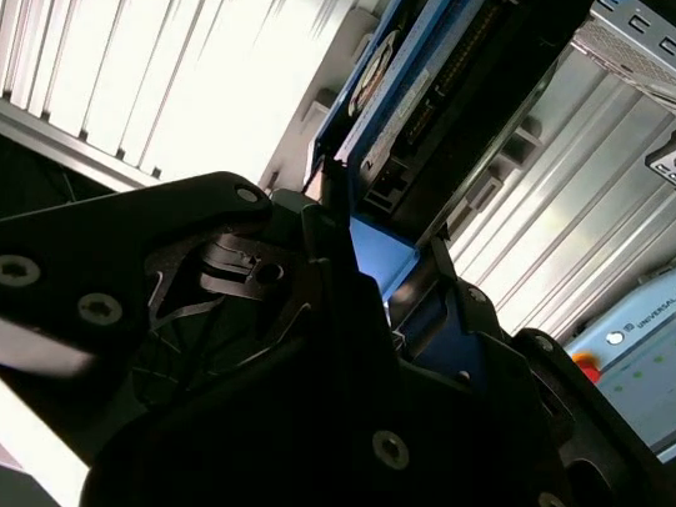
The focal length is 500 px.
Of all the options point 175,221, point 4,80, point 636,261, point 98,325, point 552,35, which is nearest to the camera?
point 98,325

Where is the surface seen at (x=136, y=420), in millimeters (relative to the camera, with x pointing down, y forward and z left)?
(22, 64, 26)

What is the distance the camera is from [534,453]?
0.08m

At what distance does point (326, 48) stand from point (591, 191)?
293mm

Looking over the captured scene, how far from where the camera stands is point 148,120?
0.47m

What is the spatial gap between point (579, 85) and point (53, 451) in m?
0.49

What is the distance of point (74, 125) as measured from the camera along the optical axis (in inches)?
18.80

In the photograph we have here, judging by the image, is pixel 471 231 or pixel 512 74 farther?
pixel 471 231

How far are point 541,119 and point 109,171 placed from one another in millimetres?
427

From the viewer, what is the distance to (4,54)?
0.45 meters

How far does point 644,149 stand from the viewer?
0.47 m

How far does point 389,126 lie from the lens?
0.462 ft

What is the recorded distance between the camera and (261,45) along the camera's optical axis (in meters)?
0.43

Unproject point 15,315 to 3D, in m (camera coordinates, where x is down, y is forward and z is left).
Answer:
(0.008, 0.062, 0.041)

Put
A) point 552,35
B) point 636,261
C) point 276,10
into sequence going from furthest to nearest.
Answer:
point 636,261 > point 276,10 > point 552,35

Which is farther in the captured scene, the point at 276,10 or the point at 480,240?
the point at 480,240

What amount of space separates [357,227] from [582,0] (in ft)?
0.26

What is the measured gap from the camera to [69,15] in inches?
16.87

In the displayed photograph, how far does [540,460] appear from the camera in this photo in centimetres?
7.9

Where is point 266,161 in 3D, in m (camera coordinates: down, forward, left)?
(-0.091, 0.489, 0.071)

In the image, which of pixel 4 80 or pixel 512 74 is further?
pixel 4 80

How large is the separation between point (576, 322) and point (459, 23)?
20.48 inches

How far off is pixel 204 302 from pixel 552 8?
10.8 cm
